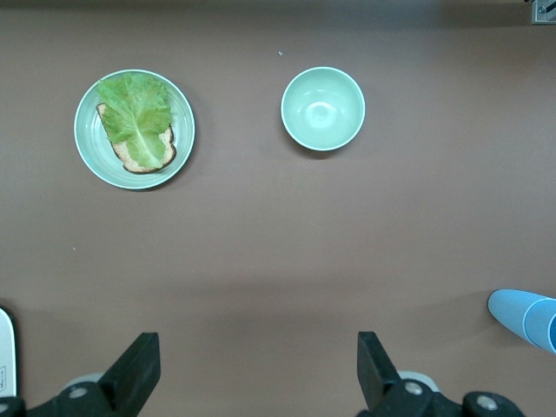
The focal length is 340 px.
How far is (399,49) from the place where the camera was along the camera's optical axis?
1.950ft

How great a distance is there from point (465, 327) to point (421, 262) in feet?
0.477

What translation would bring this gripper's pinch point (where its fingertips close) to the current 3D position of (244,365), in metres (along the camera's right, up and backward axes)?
(-0.054, -0.210, -0.432)

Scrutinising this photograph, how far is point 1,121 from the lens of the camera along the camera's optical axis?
576mm

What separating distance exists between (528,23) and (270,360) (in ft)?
2.488

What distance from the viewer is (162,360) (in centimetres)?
59.2

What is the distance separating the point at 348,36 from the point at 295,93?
0.151 m

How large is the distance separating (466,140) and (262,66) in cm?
38.7

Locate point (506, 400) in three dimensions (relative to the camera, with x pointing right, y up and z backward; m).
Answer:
(0.064, -0.054, -0.095)

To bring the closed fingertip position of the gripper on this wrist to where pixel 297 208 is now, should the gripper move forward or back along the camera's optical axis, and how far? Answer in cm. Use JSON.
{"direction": "forward", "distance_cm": 42.9}

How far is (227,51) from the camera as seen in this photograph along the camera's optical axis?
58.5 centimetres

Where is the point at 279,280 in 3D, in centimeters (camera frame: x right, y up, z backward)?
(-0.3, -12.0, -59.5)

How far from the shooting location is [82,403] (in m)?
0.098

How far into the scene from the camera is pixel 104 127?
0.558 metres

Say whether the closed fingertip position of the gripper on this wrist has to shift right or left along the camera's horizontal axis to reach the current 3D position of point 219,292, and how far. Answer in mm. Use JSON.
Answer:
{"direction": "left", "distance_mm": 98}

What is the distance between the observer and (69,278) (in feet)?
1.920

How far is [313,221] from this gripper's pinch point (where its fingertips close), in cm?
43.8

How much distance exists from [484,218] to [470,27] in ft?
1.128

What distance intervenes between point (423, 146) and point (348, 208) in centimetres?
17.5

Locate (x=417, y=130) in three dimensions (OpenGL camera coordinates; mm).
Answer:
(243, 145, -597)

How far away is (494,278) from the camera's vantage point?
60.7 centimetres

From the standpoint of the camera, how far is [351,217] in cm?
59.7
